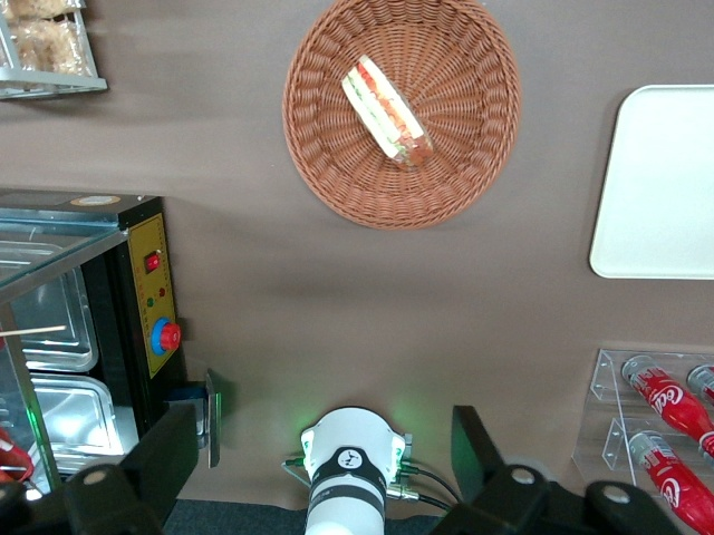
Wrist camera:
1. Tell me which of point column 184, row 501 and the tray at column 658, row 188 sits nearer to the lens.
the tray at column 658, row 188
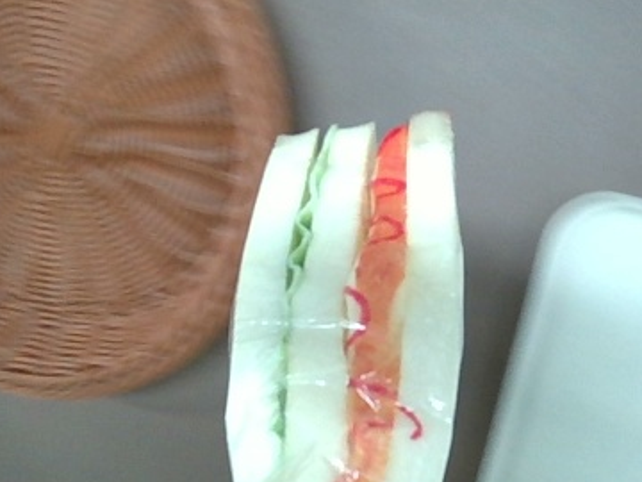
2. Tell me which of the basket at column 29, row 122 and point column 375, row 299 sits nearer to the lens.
point column 375, row 299
